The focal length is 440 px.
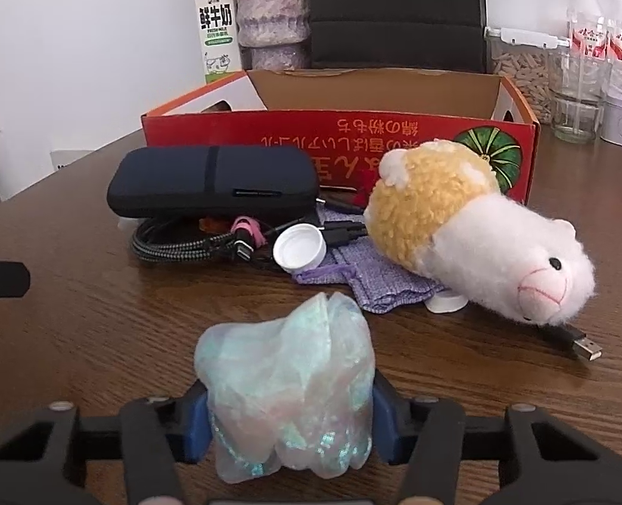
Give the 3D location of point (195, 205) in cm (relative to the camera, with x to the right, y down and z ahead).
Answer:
(-7.3, -3.0, 27.4)

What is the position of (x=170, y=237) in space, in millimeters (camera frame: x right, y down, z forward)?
(-100, -11, 306)

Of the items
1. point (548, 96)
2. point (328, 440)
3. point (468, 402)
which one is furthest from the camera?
point (548, 96)

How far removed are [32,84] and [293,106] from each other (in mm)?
1074

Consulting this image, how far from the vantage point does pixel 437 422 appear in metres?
0.08

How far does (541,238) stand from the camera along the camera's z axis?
7.00 inches

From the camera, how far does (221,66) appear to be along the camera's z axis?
726mm

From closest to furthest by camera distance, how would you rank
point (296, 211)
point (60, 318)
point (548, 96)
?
point (60, 318), point (296, 211), point (548, 96)

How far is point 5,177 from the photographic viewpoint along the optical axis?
4.763 ft

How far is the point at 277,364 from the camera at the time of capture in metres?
0.11

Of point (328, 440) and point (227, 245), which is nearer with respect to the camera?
point (328, 440)

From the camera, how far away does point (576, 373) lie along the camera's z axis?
179mm

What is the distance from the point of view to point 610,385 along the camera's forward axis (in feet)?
0.55

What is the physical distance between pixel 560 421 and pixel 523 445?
0.54 inches

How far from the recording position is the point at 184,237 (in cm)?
30.8

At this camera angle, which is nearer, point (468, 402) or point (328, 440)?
point (328, 440)

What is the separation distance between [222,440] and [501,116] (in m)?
0.44

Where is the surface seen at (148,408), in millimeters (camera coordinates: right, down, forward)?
(-35, 34, 87)

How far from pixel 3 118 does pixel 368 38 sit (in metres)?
1.39

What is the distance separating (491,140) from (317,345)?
239 mm

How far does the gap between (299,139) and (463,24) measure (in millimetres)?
354

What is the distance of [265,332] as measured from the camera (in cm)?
12.7

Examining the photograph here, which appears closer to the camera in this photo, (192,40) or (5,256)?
(5,256)
